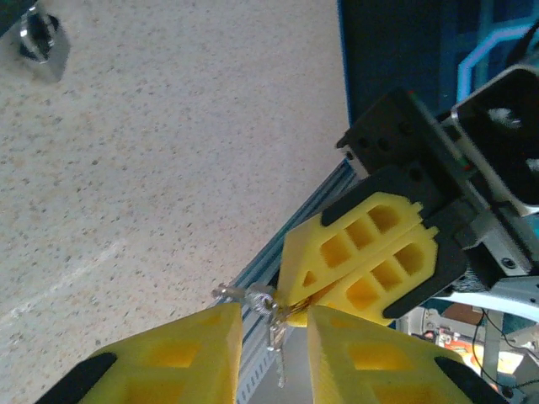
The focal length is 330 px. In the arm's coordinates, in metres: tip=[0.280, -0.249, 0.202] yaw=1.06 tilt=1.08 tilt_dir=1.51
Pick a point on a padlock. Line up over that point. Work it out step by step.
Padlock: at (40, 49)
Spot straight below the gripper: left of the picture
Error right in the picture ≈ 0.014 m
Error up in the picture ≈ 0.112 m
Picture right, in the arm's axes = (cos(yaw), sin(yaw)) = (cos(1.06), sin(1.06)) = (0.489, 0.872)
Picture up, in the arm's axes = (-sin(yaw), cos(yaw)) = (-0.872, 0.489)
Move = error right × picture right + error up × picture up = 0.014 × (0.489, 0.872) + 0.112 × (-0.872, 0.489) = (-0.091, 0.067) m
Target = tip + move = (0.280, -0.249) + (-0.091, 0.067) = (0.189, -0.182) m
Length of the move = √((-0.091)² + 0.067²) = 0.113 m
Lined up to begin with (within 0.02 m)? 0.113 ≥ 0.02, so no
